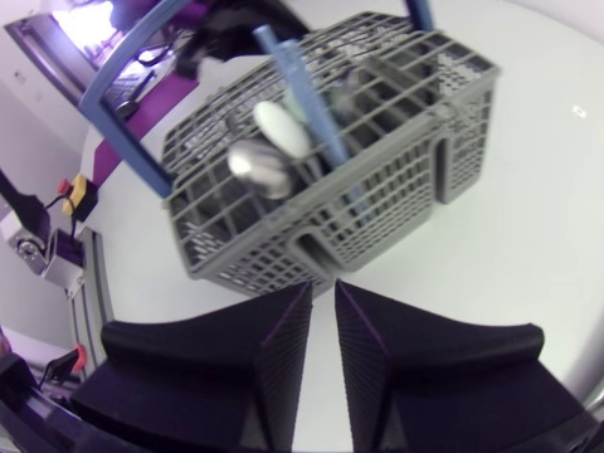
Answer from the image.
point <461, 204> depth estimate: 21.7 cm
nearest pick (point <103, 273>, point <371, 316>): Point <371, 316>
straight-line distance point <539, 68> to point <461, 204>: 25.8 cm
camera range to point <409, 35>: 15.8 cm
